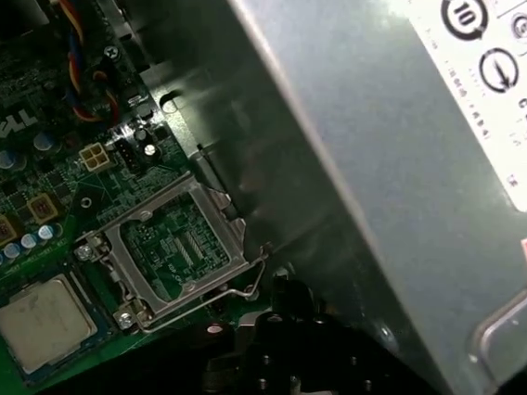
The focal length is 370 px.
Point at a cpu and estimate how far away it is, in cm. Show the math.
Position in the image: (39, 316)
Opposite edges: (24, 291), (66, 357)
Apparent size = sqrt((66 - 24)^2 + (357 - 291)^2) = 78 px
Physical size: about 3.4 cm
Distance from the camera = focal length * physical size / apparent size = 370 * 3.4 / 78 = 16.1 cm
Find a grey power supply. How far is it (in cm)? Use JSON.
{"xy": [396, 135], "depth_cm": 4.3}
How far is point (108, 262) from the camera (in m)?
0.17
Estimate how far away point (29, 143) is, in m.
0.16
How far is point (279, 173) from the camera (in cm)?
6.3
